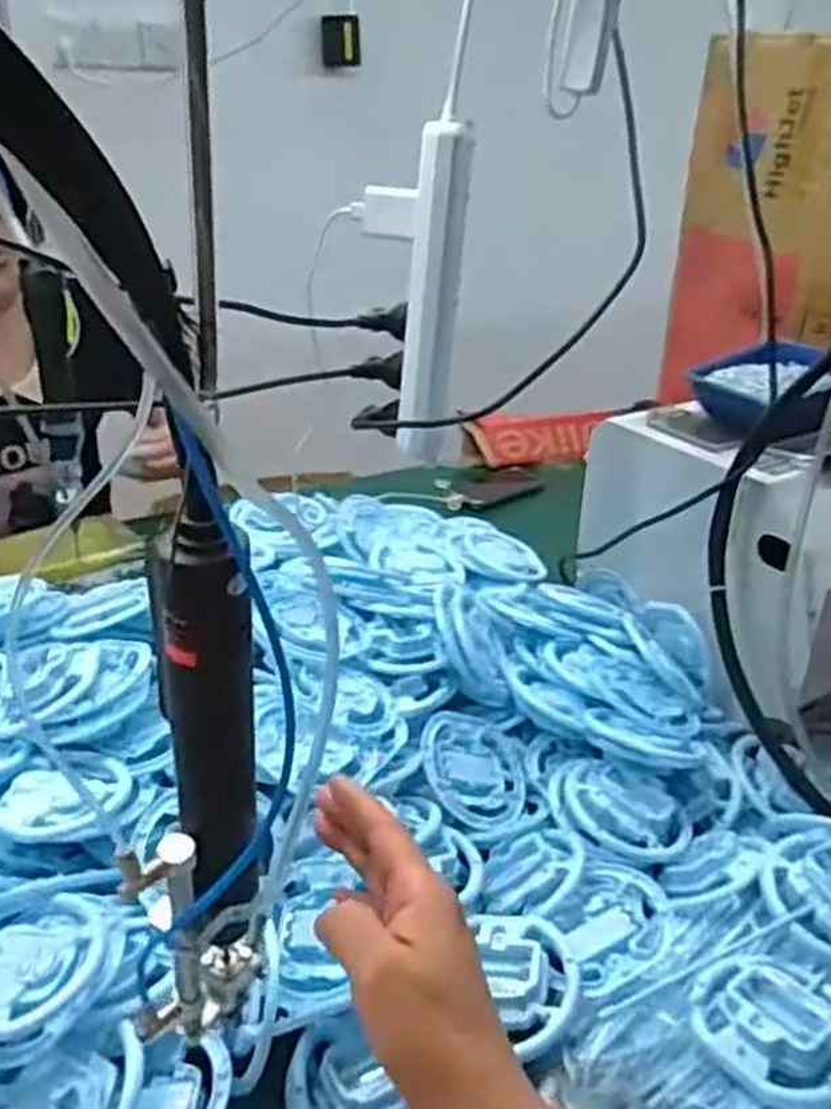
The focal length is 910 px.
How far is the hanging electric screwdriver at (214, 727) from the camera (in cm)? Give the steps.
Opposite edges: (189, 516), (189, 1037)
Physical size across the line of sight ≈ 23.6 cm
Size in pixels = 1037 - 516 = 521 px
Distance = focal length · physical size / size in pixels = 910 · 23.6 / 521 = 41.2 cm
